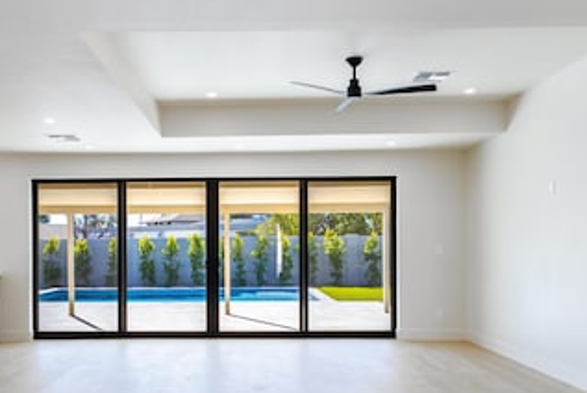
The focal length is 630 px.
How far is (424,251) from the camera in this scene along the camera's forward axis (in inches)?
334

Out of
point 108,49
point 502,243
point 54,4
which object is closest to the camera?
point 54,4

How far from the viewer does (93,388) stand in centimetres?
531

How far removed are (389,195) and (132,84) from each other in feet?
13.7

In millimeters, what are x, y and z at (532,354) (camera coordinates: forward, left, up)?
(6492, -2385, -1610)

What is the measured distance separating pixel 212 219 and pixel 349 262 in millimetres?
1953

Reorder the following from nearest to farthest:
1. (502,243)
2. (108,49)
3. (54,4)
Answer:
(54,4) < (108,49) < (502,243)

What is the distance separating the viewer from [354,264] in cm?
867

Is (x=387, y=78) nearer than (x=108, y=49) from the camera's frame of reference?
No

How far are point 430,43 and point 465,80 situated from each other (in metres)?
1.34

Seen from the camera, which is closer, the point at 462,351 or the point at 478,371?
the point at 478,371

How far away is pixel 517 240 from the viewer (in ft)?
22.7

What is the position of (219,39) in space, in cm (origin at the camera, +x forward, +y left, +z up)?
(489, 58, 118)

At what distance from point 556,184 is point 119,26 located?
4.21 meters

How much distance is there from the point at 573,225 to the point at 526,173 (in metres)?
1.12

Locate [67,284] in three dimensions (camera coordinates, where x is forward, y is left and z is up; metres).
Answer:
(8.46, 3.15, -1.22)

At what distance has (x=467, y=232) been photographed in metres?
8.47

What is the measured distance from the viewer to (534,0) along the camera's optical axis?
3.74 m

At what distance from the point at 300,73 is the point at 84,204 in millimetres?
4119

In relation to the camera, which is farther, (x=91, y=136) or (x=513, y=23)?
(x=91, y=136)

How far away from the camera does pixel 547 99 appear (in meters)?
6.32

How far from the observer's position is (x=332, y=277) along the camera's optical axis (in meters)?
8.60

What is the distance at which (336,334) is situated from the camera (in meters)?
8.36
